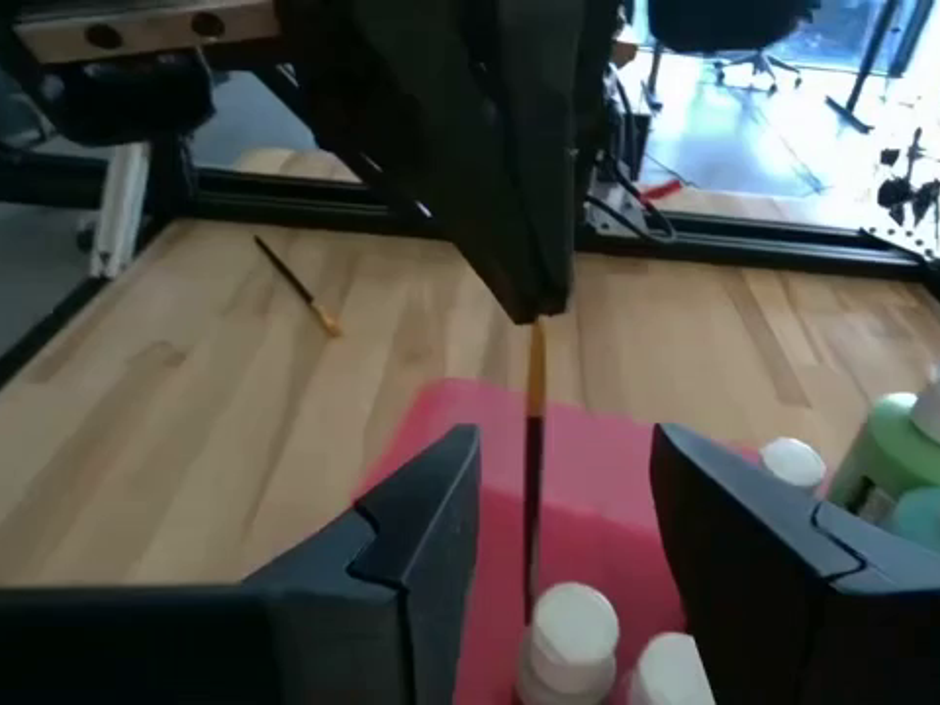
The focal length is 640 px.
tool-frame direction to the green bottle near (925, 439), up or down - Down
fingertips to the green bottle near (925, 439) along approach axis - 103 millimeters
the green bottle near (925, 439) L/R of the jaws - Right
